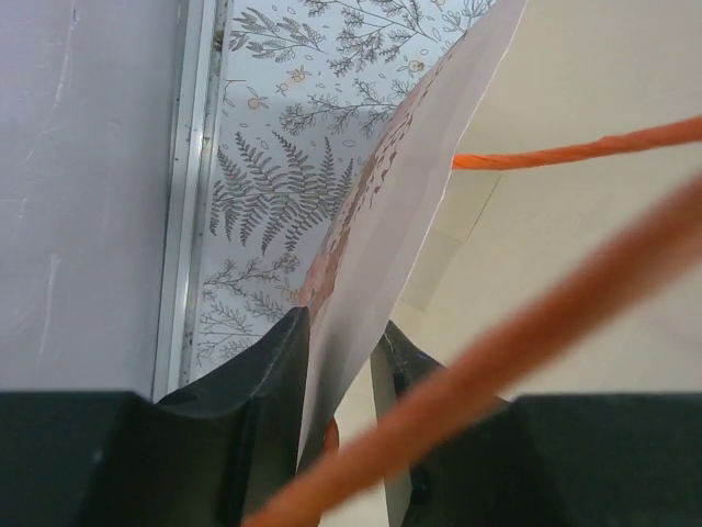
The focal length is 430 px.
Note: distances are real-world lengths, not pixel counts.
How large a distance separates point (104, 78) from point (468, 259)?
302mm

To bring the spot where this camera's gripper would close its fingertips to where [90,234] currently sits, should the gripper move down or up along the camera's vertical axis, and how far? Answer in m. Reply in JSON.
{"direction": "up", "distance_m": 0.038}

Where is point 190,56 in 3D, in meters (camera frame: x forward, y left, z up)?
(0.348, 0.124, 0.172)

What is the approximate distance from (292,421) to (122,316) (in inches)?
10.31

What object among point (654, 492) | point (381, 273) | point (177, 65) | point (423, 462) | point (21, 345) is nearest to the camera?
point (654, 492)

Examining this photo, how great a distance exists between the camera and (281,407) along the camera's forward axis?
95mm

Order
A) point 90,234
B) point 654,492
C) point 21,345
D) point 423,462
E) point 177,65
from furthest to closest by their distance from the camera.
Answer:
point 177,65 > point 90,234 > point 21,345 > point 423,462 > point 654,492

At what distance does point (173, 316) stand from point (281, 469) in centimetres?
32.2

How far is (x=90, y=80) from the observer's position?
0.235 meters

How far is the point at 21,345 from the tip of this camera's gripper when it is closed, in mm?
168

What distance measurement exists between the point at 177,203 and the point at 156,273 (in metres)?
0.065

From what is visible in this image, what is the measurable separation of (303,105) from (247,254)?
131 mm

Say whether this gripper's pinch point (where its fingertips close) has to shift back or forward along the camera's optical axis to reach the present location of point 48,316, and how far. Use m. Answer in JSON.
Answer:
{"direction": "forward", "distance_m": 0.079}

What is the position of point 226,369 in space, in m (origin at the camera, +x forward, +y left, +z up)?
(0.091, 0.024, -0.021)

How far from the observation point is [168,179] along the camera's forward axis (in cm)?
37.1

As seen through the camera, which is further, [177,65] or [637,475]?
[177,65]

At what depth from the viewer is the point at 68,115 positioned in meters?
0.220

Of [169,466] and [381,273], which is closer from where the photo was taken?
[169,466]

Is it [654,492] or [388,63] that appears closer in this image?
[654,492]

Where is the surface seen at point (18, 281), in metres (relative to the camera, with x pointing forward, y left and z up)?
(0.199, 0.152, -0.007)

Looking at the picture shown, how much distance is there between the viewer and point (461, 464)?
5.1 centimetres

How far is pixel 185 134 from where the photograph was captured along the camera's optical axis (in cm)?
35.9

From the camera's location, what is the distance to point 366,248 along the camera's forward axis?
0.138 m

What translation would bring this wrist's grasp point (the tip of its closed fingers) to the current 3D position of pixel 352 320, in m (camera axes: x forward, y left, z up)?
(-0.020, -0.004, 0.002)

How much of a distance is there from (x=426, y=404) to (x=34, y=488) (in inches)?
2.16

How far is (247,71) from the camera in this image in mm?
343

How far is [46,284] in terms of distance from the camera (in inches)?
8.75
